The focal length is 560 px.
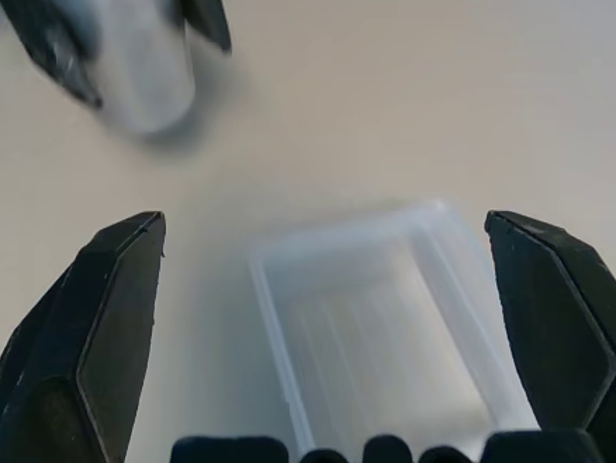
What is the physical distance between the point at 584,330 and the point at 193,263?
235mm

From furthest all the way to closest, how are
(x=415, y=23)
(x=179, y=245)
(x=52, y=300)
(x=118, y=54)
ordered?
1. (x=415, y=23)
2. (x=179, y=245)
3. (x=118, y=54)
4. (x=52, y=300)

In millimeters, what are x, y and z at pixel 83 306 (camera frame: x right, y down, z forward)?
(-36, 12, 88)

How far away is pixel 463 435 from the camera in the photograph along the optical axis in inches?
9.99

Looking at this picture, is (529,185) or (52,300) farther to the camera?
(529,185)

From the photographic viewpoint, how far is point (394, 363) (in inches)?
10.74

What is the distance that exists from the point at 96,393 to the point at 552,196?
1.067 feet

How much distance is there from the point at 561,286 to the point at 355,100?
313mm

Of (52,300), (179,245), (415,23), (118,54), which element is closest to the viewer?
(52,300)

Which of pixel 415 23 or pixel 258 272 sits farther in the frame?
pixel 415 23

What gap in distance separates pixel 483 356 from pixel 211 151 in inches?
7.84

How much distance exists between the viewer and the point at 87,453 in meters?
0.085

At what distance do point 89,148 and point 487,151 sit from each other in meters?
0.260

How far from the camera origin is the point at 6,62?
392mm

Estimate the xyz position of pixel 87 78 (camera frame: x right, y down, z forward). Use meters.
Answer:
(-0.098, -0.068, 0.236)

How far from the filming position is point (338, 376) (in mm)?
266

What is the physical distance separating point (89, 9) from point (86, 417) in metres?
0.177

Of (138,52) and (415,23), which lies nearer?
(138,52)

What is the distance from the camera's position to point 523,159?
1.201 ft

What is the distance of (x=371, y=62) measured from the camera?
16.57 inches

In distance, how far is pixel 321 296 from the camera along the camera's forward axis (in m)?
0.292

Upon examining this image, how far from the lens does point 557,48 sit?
44.9 centimetres

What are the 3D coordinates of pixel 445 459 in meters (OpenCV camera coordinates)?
(0.015, 0.025, 0.063)
